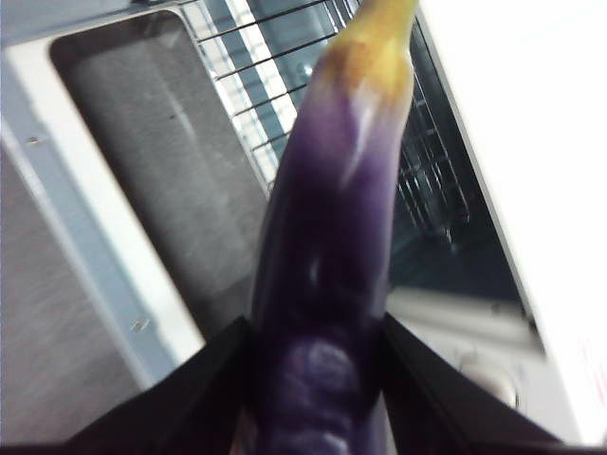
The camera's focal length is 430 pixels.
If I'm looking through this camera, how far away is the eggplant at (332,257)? 9.5 cm
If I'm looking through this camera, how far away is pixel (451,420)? 7.1 cm
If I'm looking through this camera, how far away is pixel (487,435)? 6.7 cm
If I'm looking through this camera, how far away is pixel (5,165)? 26.6 cm
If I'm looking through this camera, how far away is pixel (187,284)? 32.0 cm
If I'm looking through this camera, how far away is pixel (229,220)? 33.8 cm
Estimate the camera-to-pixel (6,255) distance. 26.4 cm
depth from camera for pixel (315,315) 9.4 cm
